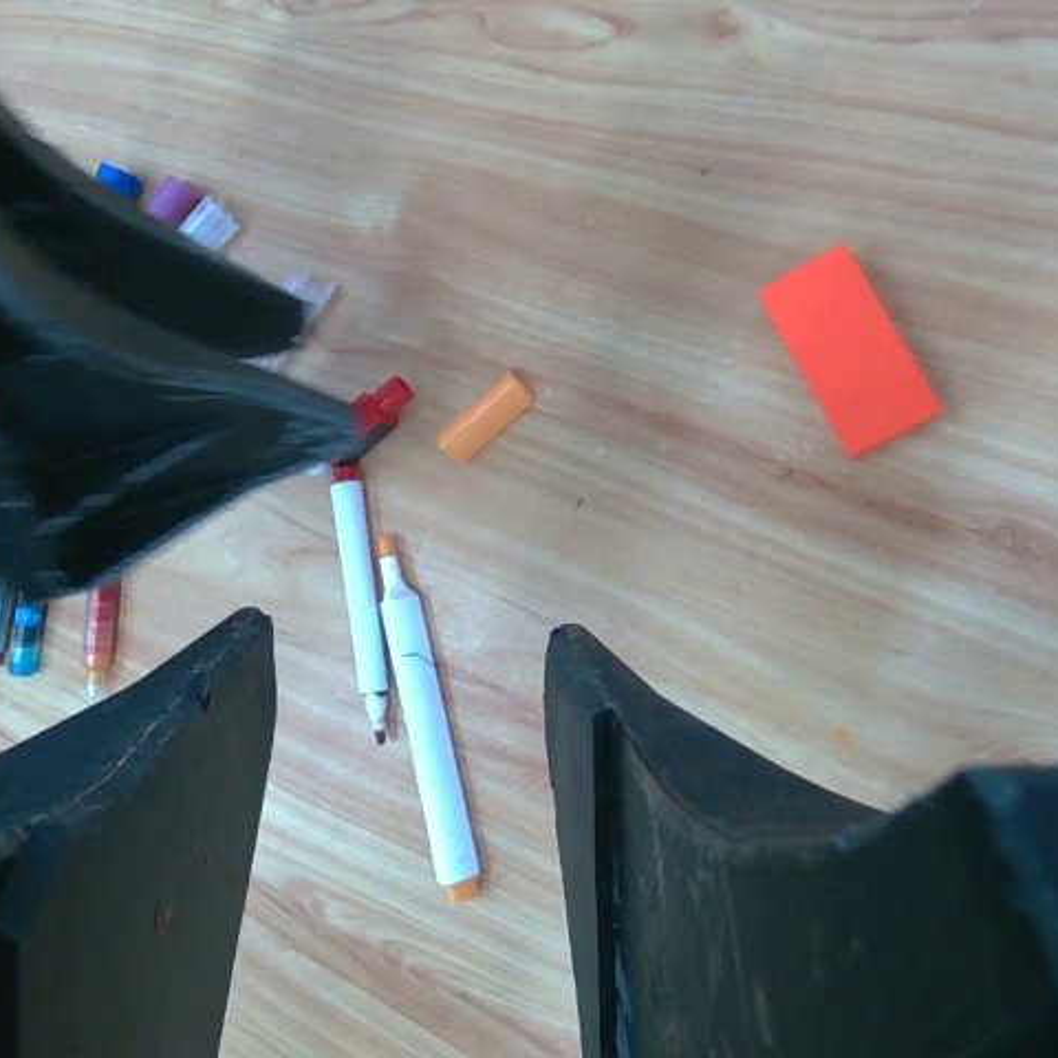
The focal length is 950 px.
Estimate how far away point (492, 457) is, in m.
0.289
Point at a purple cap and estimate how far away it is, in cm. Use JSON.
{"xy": [177, 188], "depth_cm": 32.6}
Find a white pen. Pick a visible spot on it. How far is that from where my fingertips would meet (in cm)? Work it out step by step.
Where the fingertips would meet: at (406, 638), depth ≈ 14.9 cm
White pen: at (404, 627), depth ≈ 29.0 cm
Ahead = object depth - fingertip depth = 29.0 - 14.9 = 14.1 cm
Right of the fingertips ≈ -0.6 cm
Down from the fingertips ≈ 1.4 cm
Total distance = √(ahead² + right² + down²) = √(14.1² + (-0.6)² + 1.4²) = 14.2 cm
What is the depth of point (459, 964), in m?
0.290
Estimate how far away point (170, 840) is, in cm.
9.4
